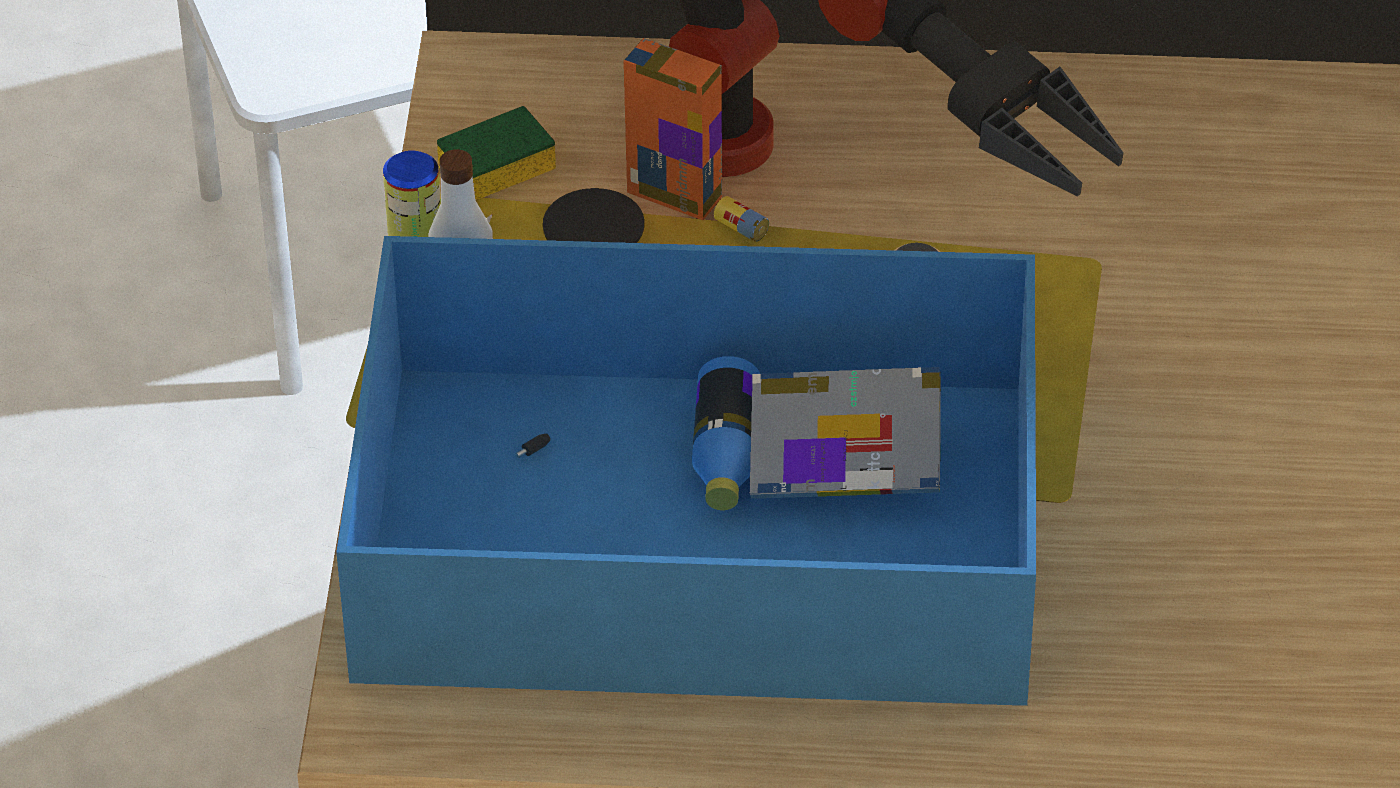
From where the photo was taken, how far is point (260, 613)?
515.6 centimetres

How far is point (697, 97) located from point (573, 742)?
2.297 ft

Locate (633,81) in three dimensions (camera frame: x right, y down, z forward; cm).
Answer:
(-6.4, -30.2, 420.0)

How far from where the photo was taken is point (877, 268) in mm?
4006

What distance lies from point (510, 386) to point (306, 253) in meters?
1.53

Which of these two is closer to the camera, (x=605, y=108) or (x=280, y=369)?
(x=605, y=108)

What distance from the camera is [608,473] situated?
4.03m

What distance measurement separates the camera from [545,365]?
4.12 m

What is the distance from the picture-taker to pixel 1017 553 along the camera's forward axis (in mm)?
3957

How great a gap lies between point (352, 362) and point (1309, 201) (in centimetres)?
156.4

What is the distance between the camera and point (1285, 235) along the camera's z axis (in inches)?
167.73

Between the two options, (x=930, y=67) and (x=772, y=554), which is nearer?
(x=772, y=554)

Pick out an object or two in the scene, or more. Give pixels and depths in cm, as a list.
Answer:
- coaster (594, 217): 428.0 cm
- bottle (723, 428): 398.9 cm

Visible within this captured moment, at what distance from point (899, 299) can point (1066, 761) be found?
49.4 cm

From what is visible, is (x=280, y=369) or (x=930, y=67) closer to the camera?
(x=930, y=67)

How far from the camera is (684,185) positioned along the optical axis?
4.26 metres

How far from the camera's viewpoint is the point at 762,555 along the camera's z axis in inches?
155.82

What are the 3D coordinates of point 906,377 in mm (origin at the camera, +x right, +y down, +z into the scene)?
(189, -15, 3982)
